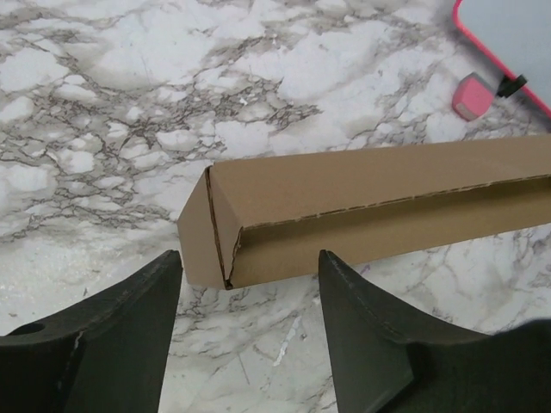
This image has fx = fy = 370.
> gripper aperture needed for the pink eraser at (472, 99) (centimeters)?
~5.4 centimeters
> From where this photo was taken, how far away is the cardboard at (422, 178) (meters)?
~0.196 meters
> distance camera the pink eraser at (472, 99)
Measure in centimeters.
~47.2 centimeters
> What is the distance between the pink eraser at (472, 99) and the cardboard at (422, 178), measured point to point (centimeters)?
~35.3 centimeters
